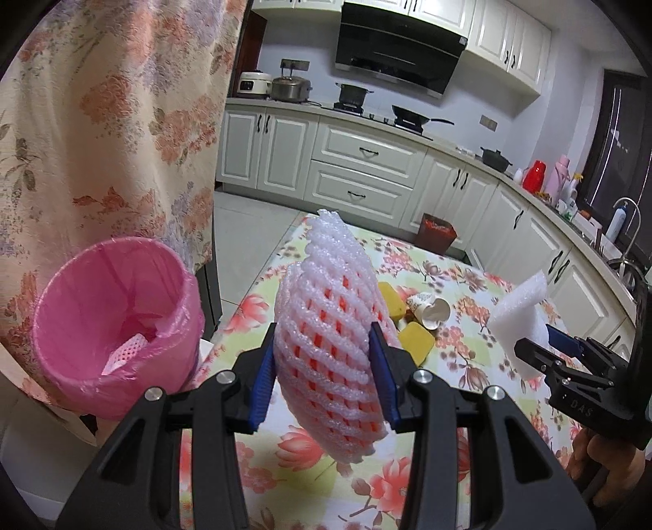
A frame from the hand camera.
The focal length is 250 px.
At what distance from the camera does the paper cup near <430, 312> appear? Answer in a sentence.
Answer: The z-distance from the camera to the paper cup near <430, 312> is 34.7 centimetres.
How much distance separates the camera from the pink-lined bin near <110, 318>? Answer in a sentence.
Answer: Along the camera's viewing axis, the pink-lined bin near <110, 318> is 31.0 centimetres out.
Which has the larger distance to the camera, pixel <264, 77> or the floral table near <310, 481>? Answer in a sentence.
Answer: Of the pair pixel <264, 77> and the floral table near <310, 481>, the one farther out is pixel <264, 77>.
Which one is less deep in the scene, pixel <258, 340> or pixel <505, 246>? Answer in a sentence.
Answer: Of pixel <258, 340> and pixel <505, 246>, the shallower in depth is pixel <258, 340>.
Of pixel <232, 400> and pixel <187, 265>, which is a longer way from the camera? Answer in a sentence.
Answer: Between pixel <232, 400> and pixel <187, 265>, the object deeper in the scene is pixel <187, 265>.
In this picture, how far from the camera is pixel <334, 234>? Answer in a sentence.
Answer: The camera sees pixel <334, 234> at a depth of 12.4 centimetres.
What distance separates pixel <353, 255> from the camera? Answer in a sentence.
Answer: Relative to the camera, pixel <353, 255> sits at a depth of 11.9 centimetres.
